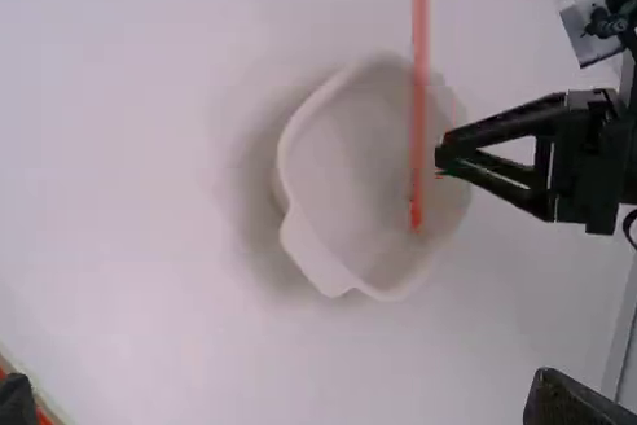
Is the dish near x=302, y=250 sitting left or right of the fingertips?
Right.
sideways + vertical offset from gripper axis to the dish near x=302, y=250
1.2 cm right and 7.8 cm down.
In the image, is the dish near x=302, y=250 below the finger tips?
No.
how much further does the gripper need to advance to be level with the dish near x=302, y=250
Around 18.9 cm.
